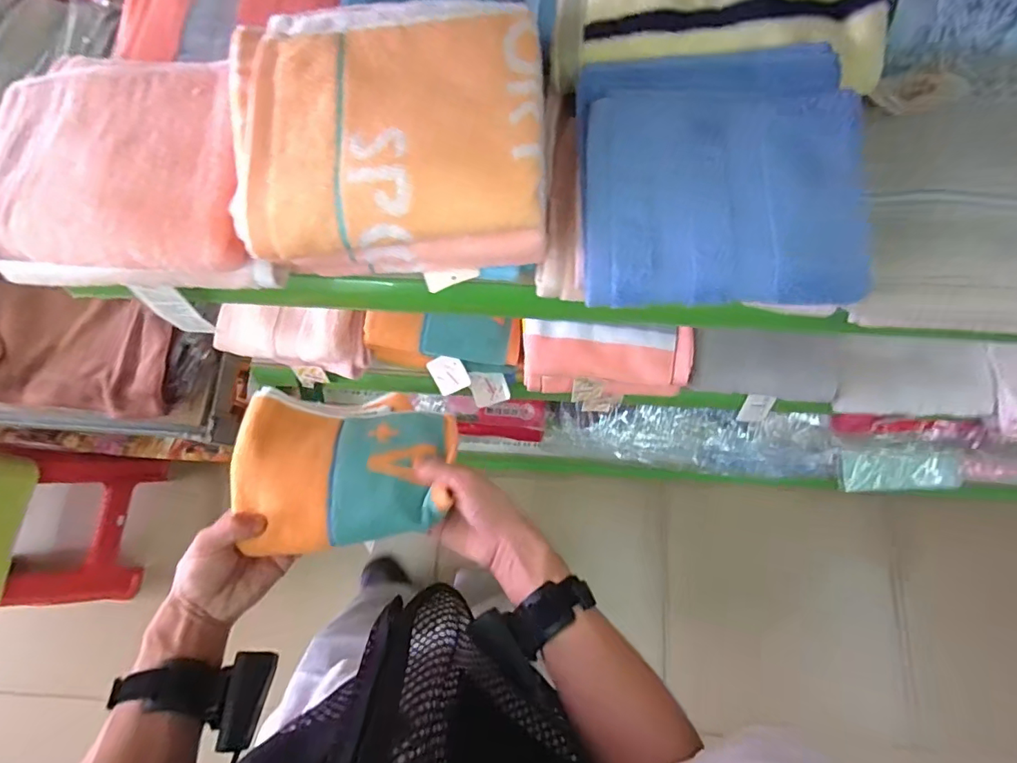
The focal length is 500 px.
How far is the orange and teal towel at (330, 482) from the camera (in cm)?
48.9
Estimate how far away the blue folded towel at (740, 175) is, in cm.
32.6
